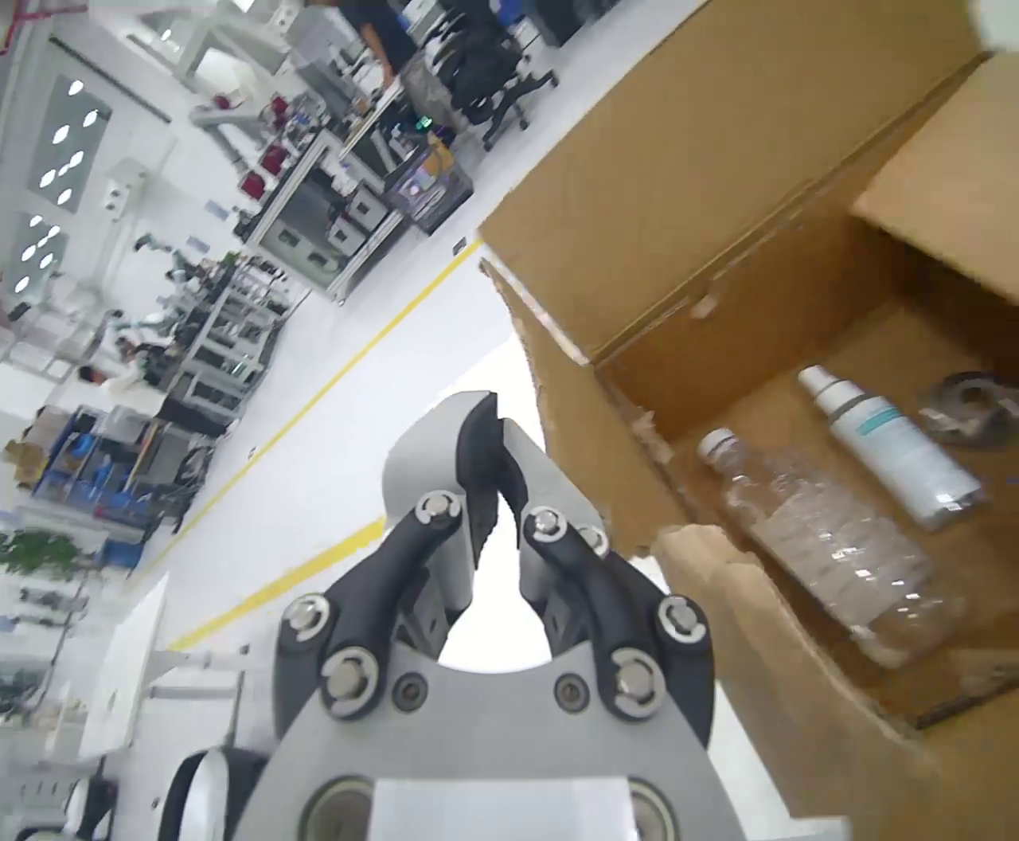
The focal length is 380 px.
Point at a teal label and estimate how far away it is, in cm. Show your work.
Pixel: (879, 422)
Endpoints: (857, 432), (897, 410)
Apparent size = √((897 − 857)² + (432 − 410)²) = 46 px
Actual size ≈ 3.1 cm
Depth = focal length × actual size ÷ apparent size = 380 × 3.1 ÷ 46 = 25.6 cm
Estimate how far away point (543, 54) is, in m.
2.819
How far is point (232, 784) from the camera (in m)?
1.266
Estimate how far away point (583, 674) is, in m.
0.063
